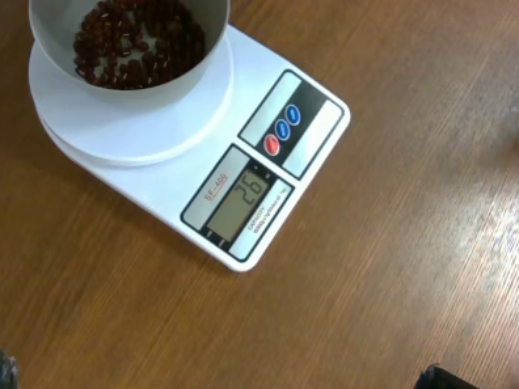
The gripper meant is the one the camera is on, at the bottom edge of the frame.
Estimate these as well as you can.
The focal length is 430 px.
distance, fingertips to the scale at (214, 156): 22.6 cm
